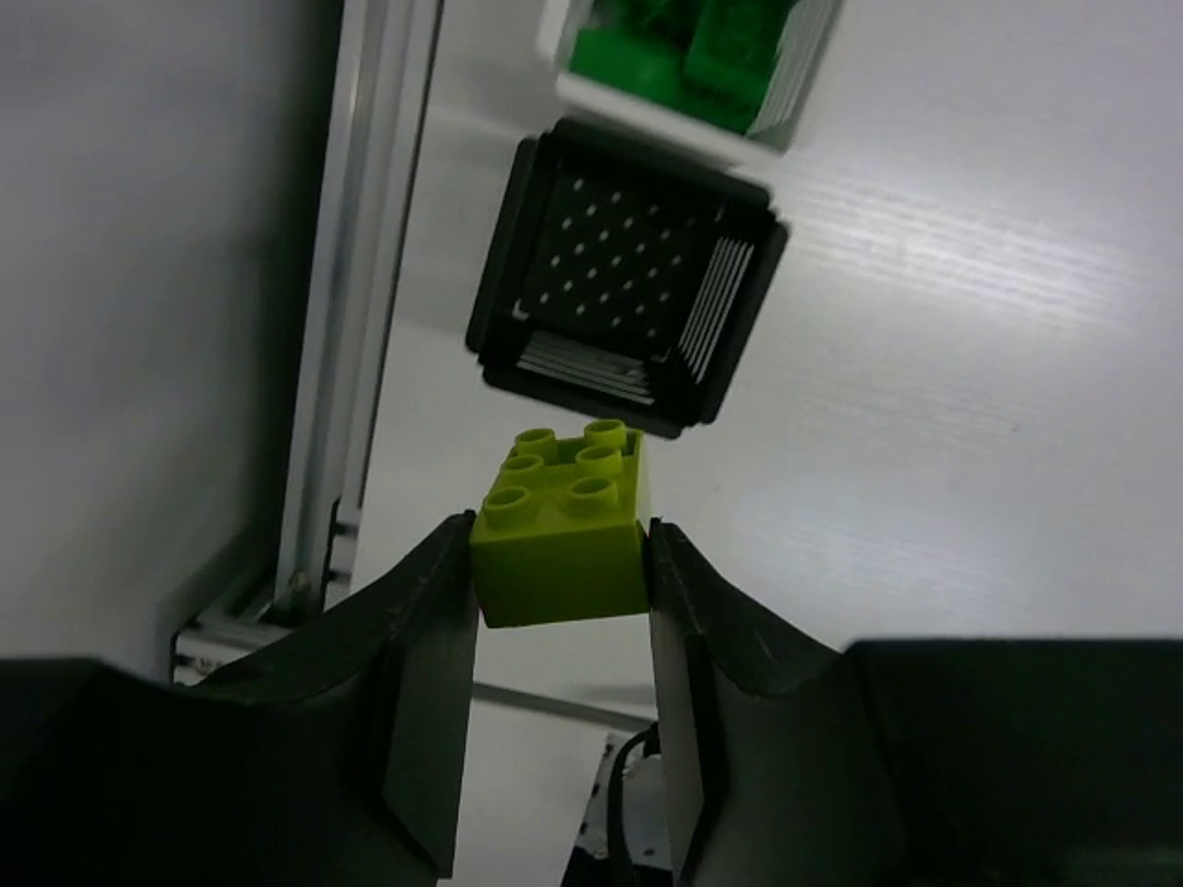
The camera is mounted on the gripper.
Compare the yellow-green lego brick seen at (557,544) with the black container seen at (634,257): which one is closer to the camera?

yellow-green lego brick

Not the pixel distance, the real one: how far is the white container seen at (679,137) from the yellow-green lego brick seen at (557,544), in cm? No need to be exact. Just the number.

14

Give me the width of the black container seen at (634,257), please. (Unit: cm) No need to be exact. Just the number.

8

